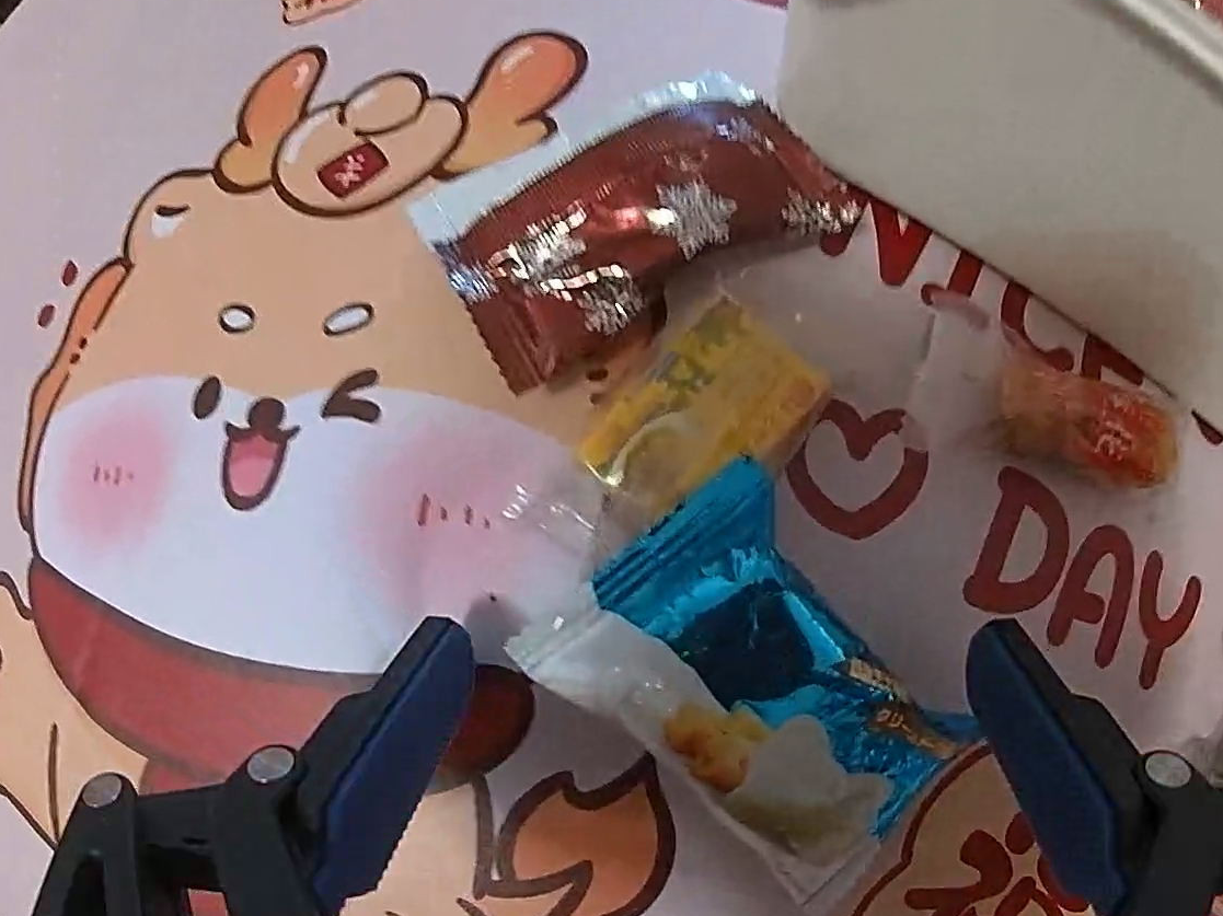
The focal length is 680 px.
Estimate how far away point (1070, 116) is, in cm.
9.1
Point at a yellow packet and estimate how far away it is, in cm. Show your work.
Position in the image: (716, 383)
Edges: (620, 502), (783, 342)
Apparent span = sqrt((783 - 620)^2 + (502 - 342)^2) = 228 px
Physical span: about 4.0 cm
Distance from the camera = focal length * physical span / apparent span = 680 * 4.0 / 228 = 11.9 cm
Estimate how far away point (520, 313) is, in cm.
12.0
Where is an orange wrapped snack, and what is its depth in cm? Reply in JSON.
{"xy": [1089, 416], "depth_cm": 12.1}
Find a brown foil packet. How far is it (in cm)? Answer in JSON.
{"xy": [630, 229], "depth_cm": 12.1}
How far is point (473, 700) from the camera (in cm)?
11.6
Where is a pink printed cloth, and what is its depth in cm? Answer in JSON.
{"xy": [168, 470], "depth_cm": 11.7}
